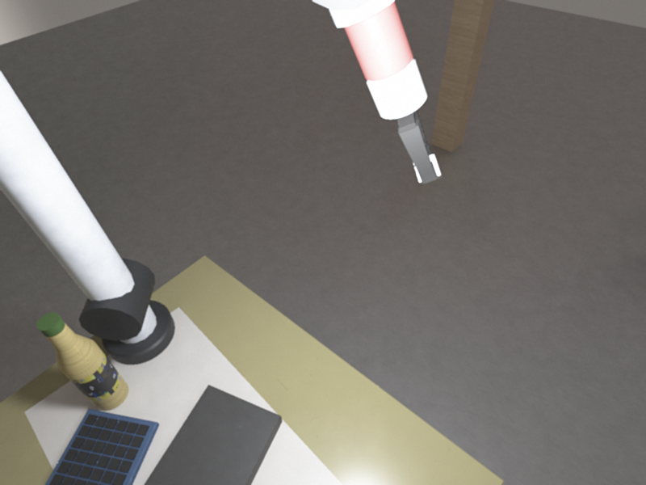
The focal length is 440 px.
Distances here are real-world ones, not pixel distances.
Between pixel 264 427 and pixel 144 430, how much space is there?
20.0 cm

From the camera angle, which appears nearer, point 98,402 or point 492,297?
point 98,402

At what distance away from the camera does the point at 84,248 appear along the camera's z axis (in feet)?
2.110

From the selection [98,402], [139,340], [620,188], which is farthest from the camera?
[620,188]

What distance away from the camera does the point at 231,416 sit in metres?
0.720

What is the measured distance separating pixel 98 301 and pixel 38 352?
123.3 cm

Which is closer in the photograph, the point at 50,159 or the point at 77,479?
the point at 50,159

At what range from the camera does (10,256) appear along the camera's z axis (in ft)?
6.646

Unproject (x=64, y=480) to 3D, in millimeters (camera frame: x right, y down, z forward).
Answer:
(-397, 365, 669)

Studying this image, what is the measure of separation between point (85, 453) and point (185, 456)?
0.166m

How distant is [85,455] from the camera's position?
2.275ft

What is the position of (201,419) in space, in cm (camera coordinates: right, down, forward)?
(-20.0, 29.1, 71.9)

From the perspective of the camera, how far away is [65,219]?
602 mm

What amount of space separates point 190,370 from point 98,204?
70.15 inches

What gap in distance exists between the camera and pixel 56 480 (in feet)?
2.196

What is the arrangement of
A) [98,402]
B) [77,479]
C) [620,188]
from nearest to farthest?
[77,479] → [98,402] → [620,188]

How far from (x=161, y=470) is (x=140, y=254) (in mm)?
1493

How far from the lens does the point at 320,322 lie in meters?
1.712

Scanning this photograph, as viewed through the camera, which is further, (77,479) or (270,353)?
(270,353)

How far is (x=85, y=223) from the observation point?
0.633 m

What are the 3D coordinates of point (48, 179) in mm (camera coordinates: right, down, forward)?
(-356, -81, 565)

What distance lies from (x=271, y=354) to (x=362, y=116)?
2222mm

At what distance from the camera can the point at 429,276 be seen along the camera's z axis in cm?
185.0
